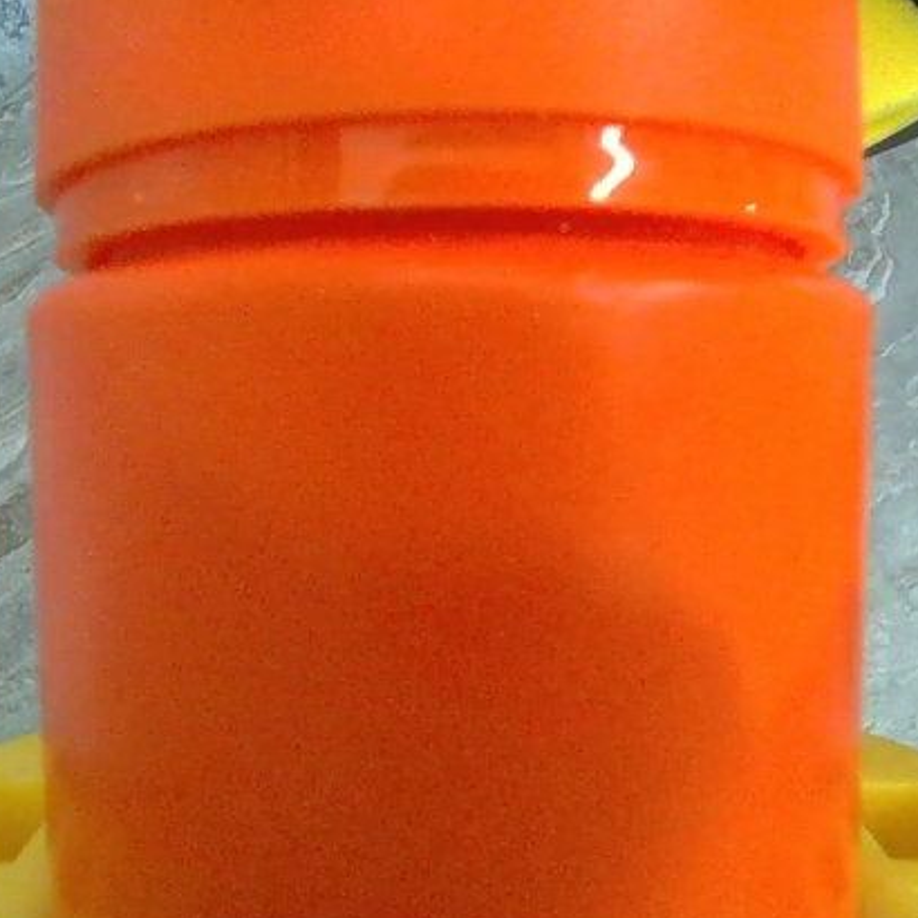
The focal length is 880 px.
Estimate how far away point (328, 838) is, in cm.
4.9
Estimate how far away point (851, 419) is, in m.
0.056
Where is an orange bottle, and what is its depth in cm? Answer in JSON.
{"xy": [448, 350], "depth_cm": 4.5}
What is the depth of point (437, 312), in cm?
4.5
